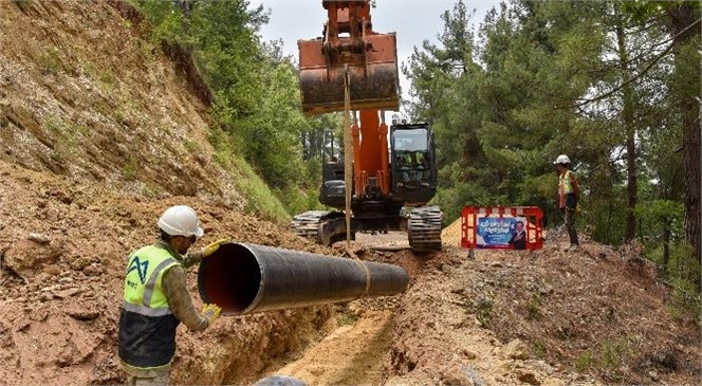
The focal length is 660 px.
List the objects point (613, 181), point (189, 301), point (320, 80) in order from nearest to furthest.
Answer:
point (189, 301)
point (320, 80)
point (613, 181)

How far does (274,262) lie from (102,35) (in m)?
12.1

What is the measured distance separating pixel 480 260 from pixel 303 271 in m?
8.36

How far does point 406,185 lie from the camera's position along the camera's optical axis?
40.7 feet

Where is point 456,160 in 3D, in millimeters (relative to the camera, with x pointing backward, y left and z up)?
(-37312, -5959, 1857)

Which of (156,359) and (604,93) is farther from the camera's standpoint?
(604,93)

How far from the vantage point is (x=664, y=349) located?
9102 mm

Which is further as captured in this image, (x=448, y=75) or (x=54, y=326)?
(x=448, y=75)

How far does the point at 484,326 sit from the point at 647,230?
83.3 ft

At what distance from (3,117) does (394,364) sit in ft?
19.6

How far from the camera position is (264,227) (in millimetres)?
10273

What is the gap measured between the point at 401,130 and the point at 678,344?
19.5ft

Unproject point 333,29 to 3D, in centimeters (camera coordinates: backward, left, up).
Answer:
(-884, 23, 220)

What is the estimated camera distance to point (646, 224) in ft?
91.5

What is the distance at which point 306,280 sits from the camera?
4.60m

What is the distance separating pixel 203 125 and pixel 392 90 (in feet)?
33.1

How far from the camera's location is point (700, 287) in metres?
13.1

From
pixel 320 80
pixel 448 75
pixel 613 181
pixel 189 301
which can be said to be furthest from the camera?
pixel 448 75

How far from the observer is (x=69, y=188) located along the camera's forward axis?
782 cm

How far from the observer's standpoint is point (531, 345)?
7680 mm

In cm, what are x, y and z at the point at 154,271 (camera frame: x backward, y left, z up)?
(-438, 130, -52)

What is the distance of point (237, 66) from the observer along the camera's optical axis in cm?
2291

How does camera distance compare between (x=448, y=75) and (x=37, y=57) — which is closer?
(x=37, y=57)
